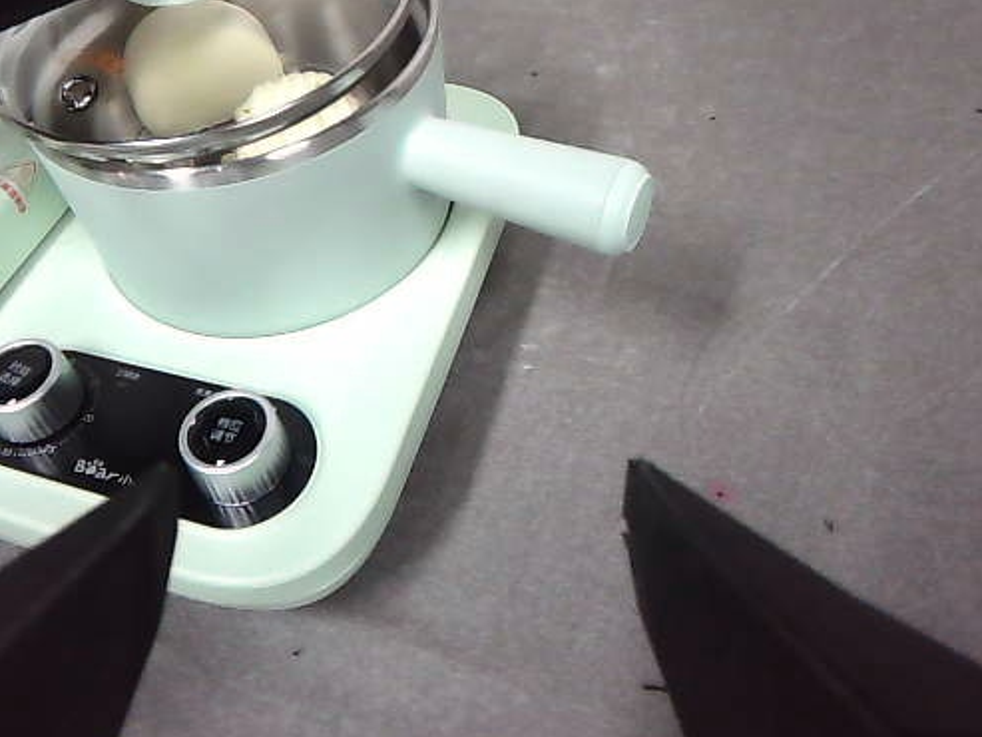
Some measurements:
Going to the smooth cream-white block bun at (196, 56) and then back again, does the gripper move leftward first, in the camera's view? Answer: yes
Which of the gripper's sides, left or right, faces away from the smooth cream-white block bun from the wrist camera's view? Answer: right
